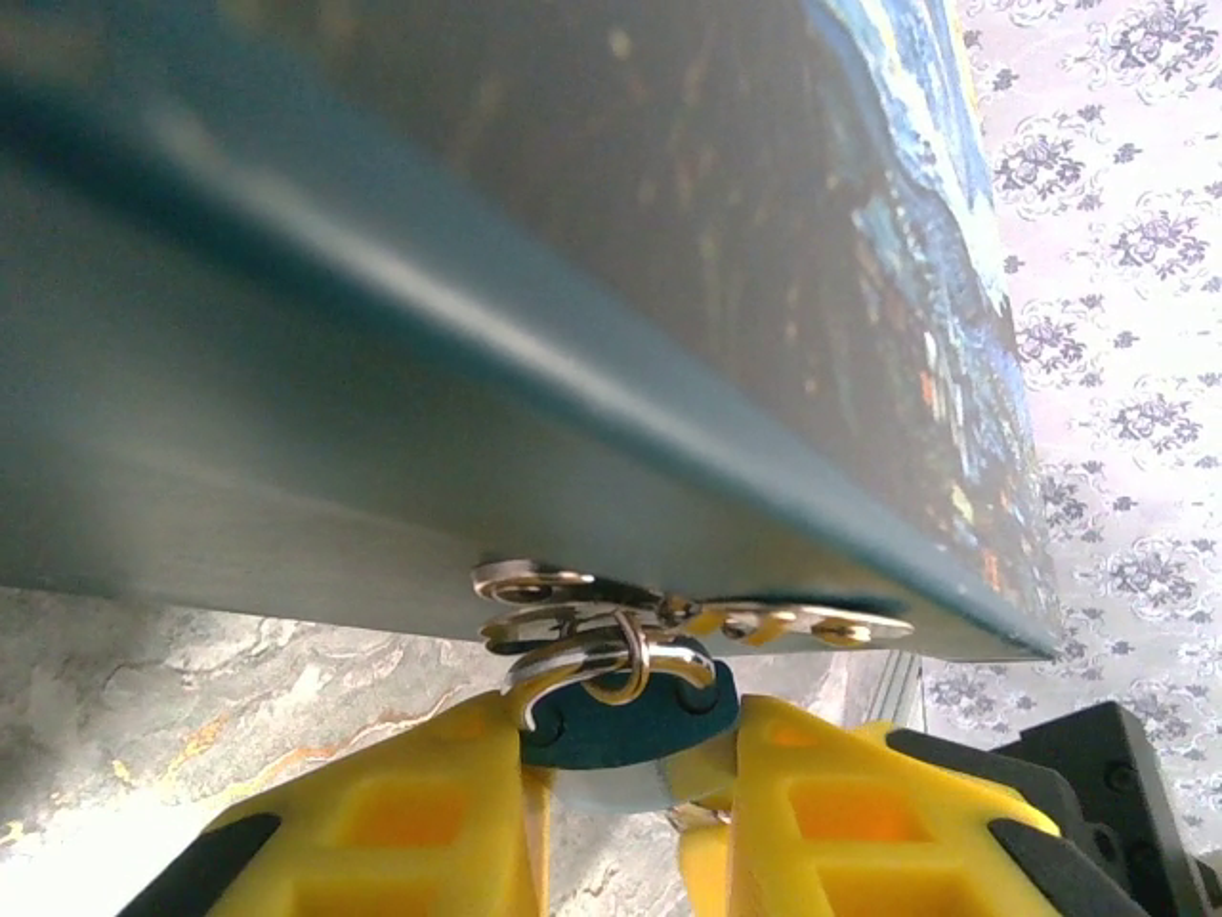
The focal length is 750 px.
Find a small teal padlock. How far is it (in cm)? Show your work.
Position in the image: (615, 723)
Opposite edges: (524, 720), (737, 720)
Apparent size = 737 − 524 = 213 px
Physical size ≈ 2.3 cm
Distance = focal length × physical size ÷ apparent size = 750 × 2.3 ÷ 213 = 8.1 cm
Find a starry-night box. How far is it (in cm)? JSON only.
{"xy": [573, 285], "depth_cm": 3.4}
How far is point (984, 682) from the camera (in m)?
0.613
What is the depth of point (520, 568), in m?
0.060
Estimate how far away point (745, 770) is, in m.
0.072
